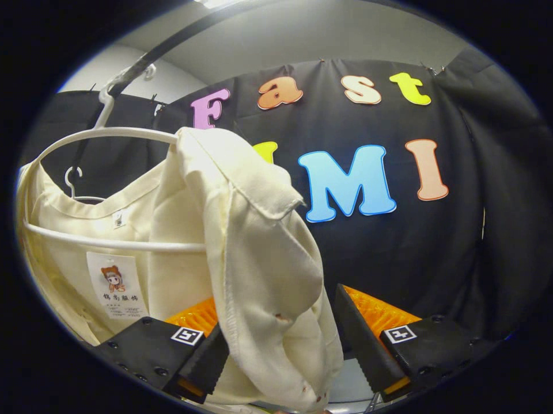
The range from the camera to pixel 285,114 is 69.9 cm.
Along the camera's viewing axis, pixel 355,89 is 61.4 cm out.
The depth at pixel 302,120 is 68.0 cm.
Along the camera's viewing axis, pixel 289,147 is 69.3 cm out.
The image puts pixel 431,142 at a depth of 53.3 cm.
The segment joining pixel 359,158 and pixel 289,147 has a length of 27.8 cm.
